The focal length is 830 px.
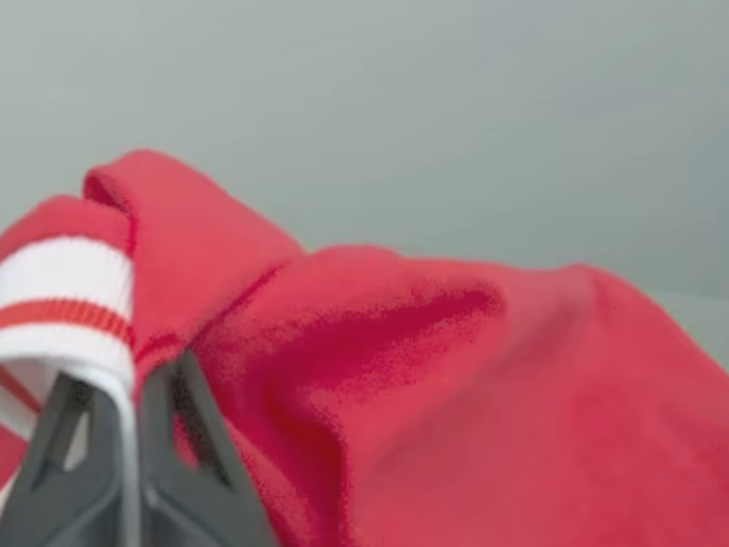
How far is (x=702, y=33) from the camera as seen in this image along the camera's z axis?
24.31 inches

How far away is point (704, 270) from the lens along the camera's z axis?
73.6cm

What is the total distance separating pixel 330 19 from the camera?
613 millimetres

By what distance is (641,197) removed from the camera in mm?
697

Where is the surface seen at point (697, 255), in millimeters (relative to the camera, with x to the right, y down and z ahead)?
(253, -13, 728)

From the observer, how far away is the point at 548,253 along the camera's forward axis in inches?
28.83

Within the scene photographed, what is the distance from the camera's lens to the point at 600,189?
2.277ft

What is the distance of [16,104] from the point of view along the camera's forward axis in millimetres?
657

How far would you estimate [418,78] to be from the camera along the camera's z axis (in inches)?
25.24

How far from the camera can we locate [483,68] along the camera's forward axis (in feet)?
2.08

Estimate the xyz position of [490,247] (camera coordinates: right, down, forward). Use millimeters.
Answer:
(99, -21, 728)
